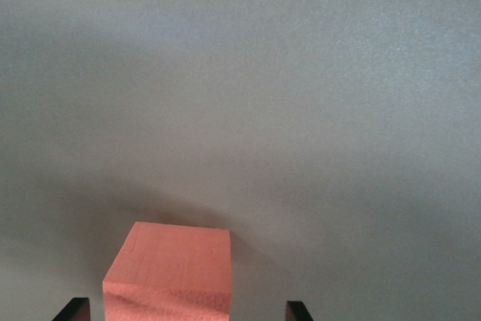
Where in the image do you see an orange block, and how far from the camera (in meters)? (168,302), 0.143 metres
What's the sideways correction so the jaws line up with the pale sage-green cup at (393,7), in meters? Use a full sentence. I can't spot any pale sage-green cup.
